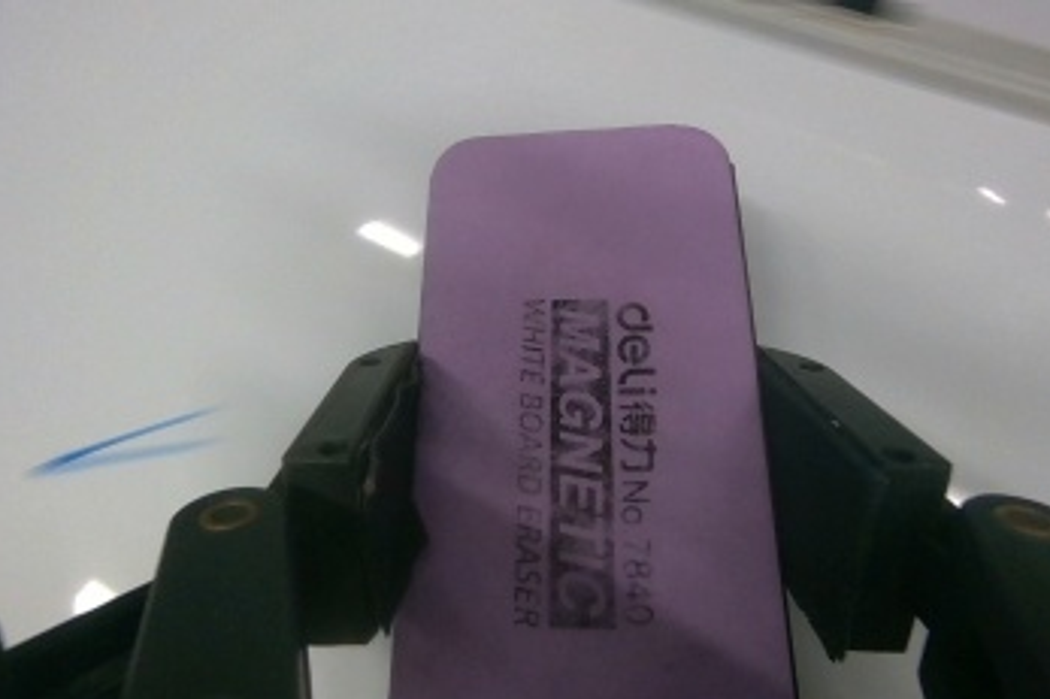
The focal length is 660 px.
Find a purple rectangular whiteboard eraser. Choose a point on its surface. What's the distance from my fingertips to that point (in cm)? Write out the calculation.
Where the fingertips would meet: pixel (568, 401), depth ≈ 11.2 cm
Purple rectangular whiteboard eraser: pixel (591, 612), depth ≈ 7.7 cm
Forward = object depth - fingertip depth = 7.7 - 11.2 = -3.5 cm
Right of the fingertips ≈ 0.0 cm
Down from the fingertips ≈ 2.3 cm
Straight-line distance = sqrt(forward^2 + right^2 + down^2) = sqrt((-3.5)^2 + 0.0^2 + 2.3^2) = 4.2 cm
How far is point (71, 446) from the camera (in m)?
0.132
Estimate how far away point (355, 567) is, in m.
0.070
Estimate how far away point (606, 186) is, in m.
0.093
